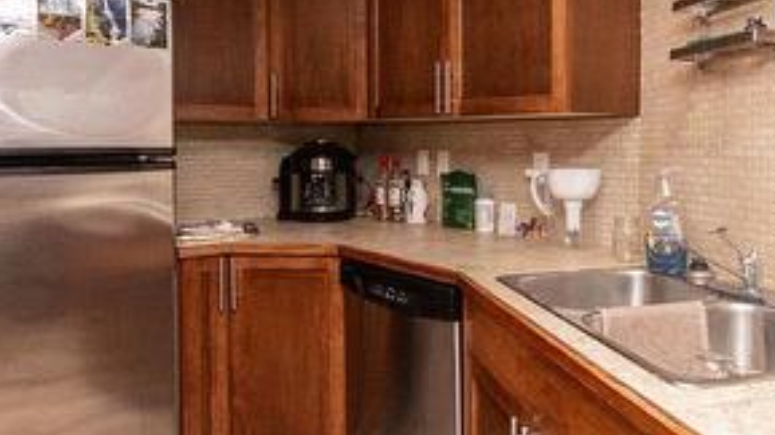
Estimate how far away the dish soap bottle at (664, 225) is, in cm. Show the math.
Edges: (667, 174), (666, 275)
True span ≈ 26.0 cm
Span in the image = √((667 - 666)² + (275 - 174)²) = 101 px
Focal length ≈ 630 px
Distance from the camera = focal length · true span / span in the image = 630 · 26.0 / 101 = 162.2 cm
